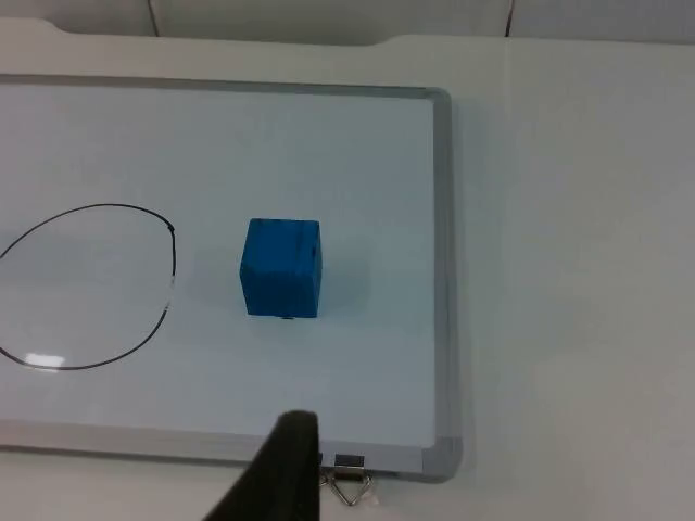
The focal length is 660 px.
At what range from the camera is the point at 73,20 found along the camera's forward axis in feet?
2.533

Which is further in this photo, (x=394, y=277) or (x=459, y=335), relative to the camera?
(x=394, y=277)

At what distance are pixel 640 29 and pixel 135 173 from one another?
54.1 cm

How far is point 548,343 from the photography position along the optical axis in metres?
0.464

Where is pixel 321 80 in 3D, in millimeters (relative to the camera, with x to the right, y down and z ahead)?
(-25, -202, 674)

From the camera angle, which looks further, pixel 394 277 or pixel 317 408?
pixel 394 277

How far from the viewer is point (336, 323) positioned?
0.472m

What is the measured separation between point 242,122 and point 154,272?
190 millimetres

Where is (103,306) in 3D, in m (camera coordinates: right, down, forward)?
(-0.177, 0.020, 0.485)

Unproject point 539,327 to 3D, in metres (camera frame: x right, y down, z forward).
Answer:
(0.137, 0.034, 0.473)

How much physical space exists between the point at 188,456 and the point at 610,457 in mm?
260

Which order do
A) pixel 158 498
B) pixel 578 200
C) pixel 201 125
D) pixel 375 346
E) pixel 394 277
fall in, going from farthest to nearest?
pixel 201 125 > pixel 578 200 > pixel 394 277 > pixel 375 346 > pixel 158 498

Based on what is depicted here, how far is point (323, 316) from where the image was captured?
47.6 centimetres

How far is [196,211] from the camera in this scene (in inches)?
21.55

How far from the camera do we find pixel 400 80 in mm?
671

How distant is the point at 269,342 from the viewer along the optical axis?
0.463m

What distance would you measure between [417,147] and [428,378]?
241mm

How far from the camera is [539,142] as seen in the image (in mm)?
604

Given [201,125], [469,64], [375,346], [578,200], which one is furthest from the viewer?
[469,64]

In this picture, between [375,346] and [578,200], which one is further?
[578,200]

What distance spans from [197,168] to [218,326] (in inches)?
6.86

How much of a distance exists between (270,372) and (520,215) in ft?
0.808

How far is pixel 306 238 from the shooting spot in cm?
45.2
